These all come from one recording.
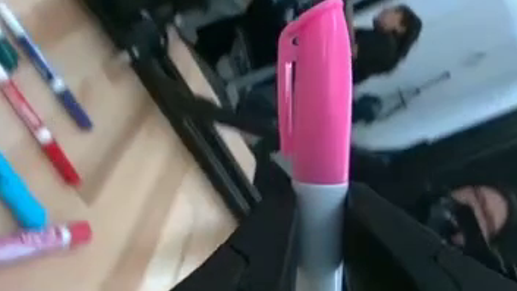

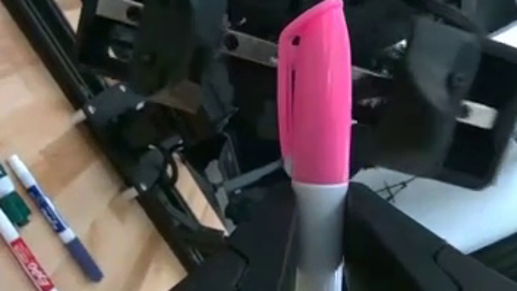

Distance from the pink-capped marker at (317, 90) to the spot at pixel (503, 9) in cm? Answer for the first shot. Approximately 477 centimeters.
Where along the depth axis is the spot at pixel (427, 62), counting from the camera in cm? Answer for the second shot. I'd estimate 17 centimeters.
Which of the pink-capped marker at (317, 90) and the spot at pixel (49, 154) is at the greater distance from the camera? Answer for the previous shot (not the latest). That's the spot at pixel (49, 154).
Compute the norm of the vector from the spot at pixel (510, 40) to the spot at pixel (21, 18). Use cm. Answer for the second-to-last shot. About 456 centimeters, straight-line.
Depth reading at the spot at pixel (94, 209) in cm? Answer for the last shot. The depth is 51 centimeters.
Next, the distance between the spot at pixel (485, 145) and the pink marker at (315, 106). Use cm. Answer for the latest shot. Straight line: 13 centimeters.
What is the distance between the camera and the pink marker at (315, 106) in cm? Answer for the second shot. It's roughly 10 centimeters from the lens.
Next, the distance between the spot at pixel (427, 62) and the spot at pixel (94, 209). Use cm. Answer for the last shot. Best guess: 42 centimeters.
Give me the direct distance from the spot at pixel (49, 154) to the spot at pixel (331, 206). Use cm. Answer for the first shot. 38 centimeters or so.
